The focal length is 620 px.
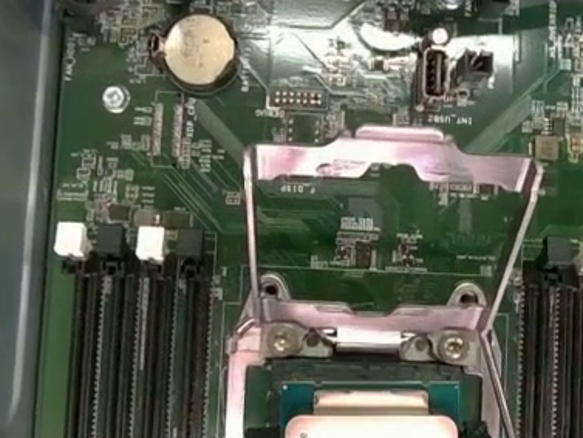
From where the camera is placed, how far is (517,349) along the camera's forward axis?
168mm

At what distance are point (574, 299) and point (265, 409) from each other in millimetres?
91

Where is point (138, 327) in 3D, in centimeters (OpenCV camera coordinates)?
(-4.2, 2.9, 17.2)

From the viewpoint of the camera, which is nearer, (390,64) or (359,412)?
(359,412)

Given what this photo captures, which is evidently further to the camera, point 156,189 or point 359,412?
point 156,189

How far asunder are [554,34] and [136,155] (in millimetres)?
126

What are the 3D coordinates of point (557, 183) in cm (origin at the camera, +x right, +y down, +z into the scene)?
(7.7, -1.0, 17.1)

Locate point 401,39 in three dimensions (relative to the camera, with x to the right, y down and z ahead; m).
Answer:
(0.032, -0.052, 0.175)

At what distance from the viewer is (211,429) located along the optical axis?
6.75 inches

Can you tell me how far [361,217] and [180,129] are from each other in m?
0.057

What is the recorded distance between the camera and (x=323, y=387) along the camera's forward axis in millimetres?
154

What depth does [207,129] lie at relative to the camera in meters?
0.176

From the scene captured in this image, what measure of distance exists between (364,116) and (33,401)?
121 millimetres

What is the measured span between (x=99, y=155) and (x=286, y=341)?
7.4 centimetres

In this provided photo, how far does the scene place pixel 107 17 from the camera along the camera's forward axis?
0.179m

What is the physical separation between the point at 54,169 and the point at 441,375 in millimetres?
121

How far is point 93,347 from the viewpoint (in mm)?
172

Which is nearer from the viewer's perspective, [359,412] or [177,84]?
[359,412]

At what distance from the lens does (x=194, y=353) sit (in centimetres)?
17.2

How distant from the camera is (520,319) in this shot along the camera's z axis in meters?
0.169

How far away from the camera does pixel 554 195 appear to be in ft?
0.562
